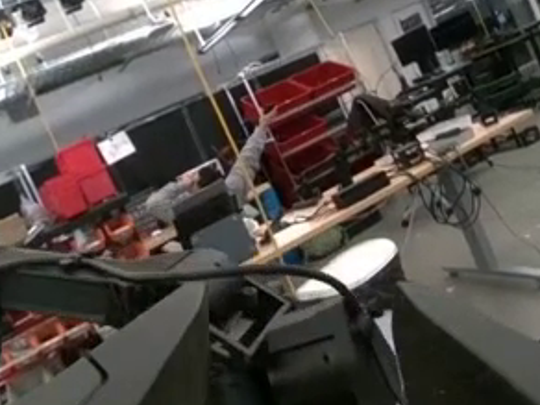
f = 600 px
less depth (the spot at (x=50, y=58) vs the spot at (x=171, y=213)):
The spot at (x=171, y=213)
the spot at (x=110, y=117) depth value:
5.03 metres
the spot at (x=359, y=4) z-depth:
5.48 metres
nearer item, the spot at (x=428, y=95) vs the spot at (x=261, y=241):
The spot at (x=261, y=241)
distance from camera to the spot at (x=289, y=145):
5.21 metres
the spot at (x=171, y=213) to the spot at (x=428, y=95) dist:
3.61 metres
